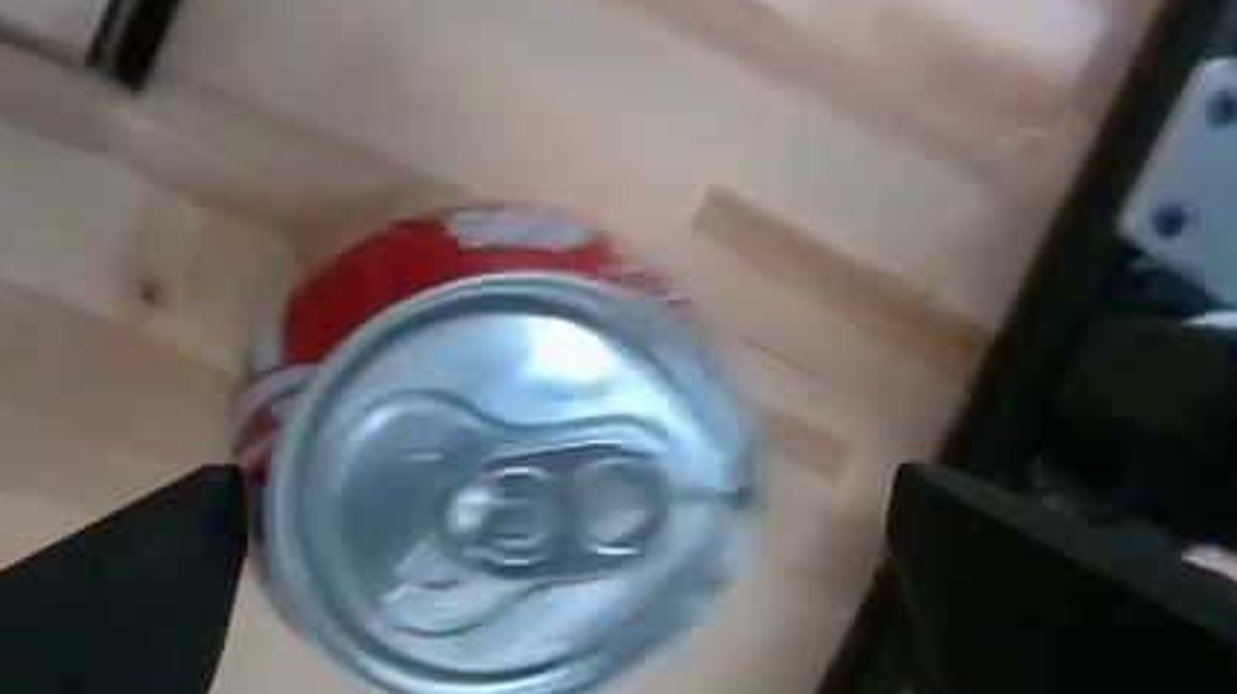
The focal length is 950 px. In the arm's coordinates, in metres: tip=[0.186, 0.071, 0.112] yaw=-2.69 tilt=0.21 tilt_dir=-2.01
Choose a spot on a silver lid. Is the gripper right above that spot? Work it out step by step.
Silver lid: pixel (509, 503)
Going straight down, the gripper lands at: (586, 516)
Error right in the picture ≈ -0.009 m
Error up in the picture ≈ 0.003 m
Picture right, in the arm's axes = (cos(yaw), sin(yaw)) = (cos(-2.69), sin(-2.69)) = (-0.900, -0.436)
Picture up, in the arm's axes = (-sin(yaw), cos(yaw)) = (0.436, -0.900)
Move = error right × picture right + error up × picture up = -0.009 × (-0.900, -0.436) + 0.003 × (0.436, -0.900) = (0.009, 0.001) m
New position = tip + move = (0.186, 0.071) + (0.009, 0.001) = (0.195, 0.072) m
Distance to move = √(0.009² + 0.001²) = 0.009 m
Lined up (within 0.02 m)? 0.009 < 0.02, so yes
